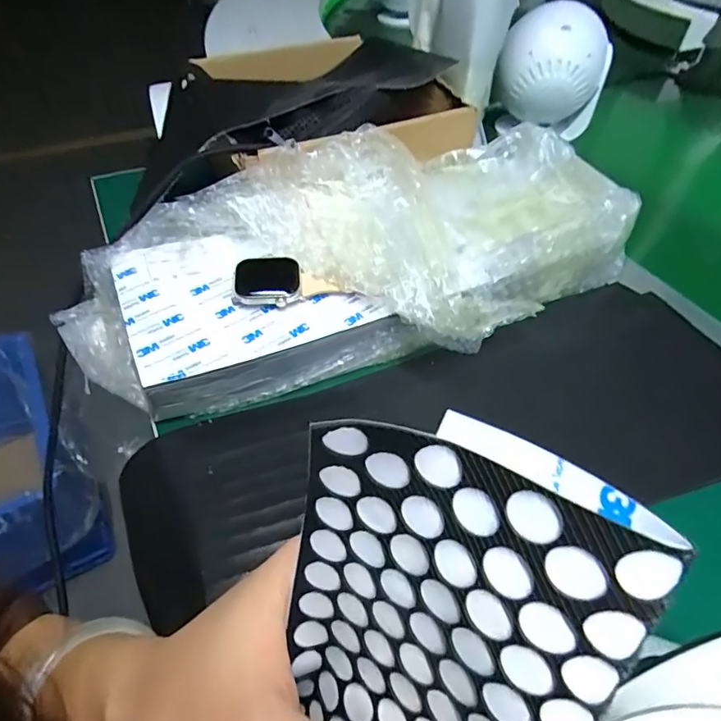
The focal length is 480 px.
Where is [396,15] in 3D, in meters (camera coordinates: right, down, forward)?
(0.066, -0.642, 0.912)

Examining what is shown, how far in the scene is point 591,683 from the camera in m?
0.086

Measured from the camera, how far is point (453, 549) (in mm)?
97

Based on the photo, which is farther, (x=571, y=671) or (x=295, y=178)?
(x=295, y=178)

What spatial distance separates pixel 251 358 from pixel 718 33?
78.9 cm

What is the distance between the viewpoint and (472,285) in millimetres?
316

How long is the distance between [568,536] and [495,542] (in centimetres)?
1.4

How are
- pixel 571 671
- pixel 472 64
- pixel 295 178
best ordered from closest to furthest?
pixel 571 671, pixel 295 178, pixel 472 64

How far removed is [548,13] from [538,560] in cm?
55.6

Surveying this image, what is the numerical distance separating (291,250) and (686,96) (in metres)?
0.710

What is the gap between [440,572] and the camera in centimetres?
9.9

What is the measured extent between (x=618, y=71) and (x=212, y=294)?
2.244ft

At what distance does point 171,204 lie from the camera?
0.334m

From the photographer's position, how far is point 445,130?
0.394 metres

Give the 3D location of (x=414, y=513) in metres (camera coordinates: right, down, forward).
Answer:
(0.011, 0.032, 0.100)

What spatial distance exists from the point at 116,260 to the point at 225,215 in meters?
0.078

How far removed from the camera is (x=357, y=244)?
0.310 meters

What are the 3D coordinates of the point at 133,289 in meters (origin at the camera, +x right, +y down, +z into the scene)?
(-0.144, -0.044, 0.301)

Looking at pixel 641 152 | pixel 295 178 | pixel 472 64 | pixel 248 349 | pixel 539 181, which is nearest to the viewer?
pixel 248 349

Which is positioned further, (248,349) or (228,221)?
(228,221)

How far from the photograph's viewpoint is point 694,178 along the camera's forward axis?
0.731 m

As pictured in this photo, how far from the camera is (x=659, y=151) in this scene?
73.0 cm

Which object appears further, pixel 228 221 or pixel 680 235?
pixel 680 235
